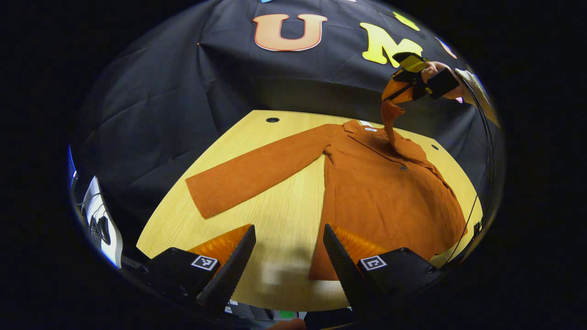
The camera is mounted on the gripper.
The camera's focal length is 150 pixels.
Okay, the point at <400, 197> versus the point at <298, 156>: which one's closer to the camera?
The point at <400, 197>.
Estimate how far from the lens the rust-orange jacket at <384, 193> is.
Approx. 260 mm.
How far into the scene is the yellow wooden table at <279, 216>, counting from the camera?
Approx. 223 mm.
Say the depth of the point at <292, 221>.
Approx. 217 mm.
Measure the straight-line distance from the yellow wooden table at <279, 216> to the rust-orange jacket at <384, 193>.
Approx. 220 mm.
